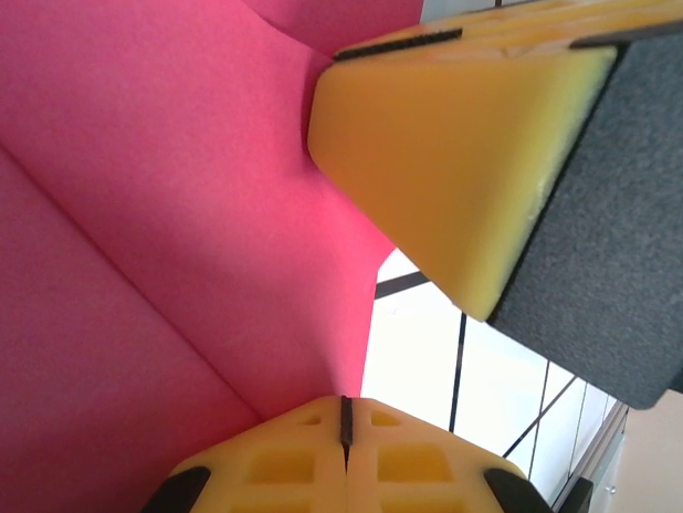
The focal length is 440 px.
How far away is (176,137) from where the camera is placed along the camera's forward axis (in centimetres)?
6.1

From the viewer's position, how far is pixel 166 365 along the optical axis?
0.066 m

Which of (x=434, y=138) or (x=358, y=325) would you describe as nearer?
(x=434, y=138)

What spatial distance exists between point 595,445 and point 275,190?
43.2 cm

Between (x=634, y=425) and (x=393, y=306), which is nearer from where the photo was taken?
(x=393, y=306)

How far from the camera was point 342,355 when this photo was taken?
0.097 m

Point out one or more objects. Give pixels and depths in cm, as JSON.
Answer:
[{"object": "paper", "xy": [155, 215], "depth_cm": 6.1}]

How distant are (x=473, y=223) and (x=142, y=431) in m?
0.057

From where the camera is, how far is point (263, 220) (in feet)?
0.244

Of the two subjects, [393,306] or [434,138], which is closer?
[434,138]

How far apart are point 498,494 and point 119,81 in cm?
7.3

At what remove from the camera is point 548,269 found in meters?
0.054

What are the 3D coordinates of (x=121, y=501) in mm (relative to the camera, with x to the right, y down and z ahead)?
(-33, 37, 65)

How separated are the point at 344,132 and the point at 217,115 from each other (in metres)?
0.019

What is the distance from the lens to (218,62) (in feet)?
0.205

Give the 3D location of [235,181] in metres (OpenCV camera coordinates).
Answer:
(-0.017, -0.012, 0.069)

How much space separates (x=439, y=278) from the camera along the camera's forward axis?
60mm

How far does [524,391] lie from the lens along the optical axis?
20.2 cm
